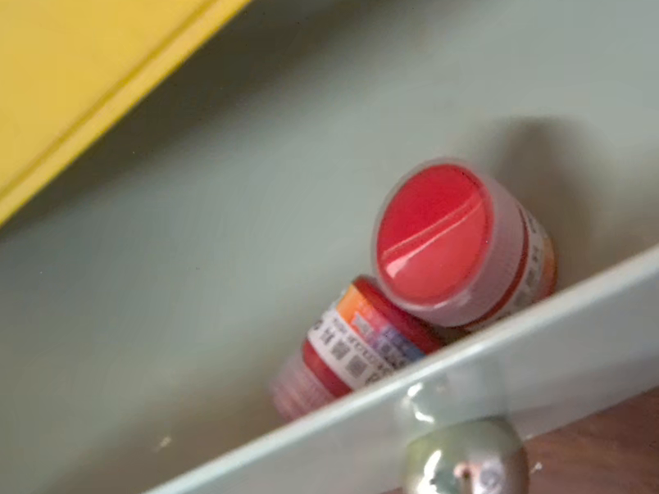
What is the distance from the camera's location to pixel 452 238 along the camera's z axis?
11.4cm

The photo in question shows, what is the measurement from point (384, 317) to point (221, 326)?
0.216ft

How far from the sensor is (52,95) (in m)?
0.112

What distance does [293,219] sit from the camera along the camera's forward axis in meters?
0.176

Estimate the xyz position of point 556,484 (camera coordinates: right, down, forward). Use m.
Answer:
(0.062, 0.061, 0.138)

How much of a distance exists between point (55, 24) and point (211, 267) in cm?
8.7

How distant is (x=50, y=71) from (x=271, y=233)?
0.079 metres

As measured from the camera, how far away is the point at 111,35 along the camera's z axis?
101mm

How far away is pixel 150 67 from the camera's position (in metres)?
0.105

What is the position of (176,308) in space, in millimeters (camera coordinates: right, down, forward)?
(-40, 17, 173)

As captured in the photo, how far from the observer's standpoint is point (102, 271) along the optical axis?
169 millimetres

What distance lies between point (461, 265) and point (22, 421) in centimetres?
10.9

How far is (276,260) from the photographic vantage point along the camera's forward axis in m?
0.178

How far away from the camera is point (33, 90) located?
111 mm

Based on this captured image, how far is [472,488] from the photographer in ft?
0.285

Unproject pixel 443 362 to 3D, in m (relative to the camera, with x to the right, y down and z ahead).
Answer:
(0.015, 0.014, 0.069)
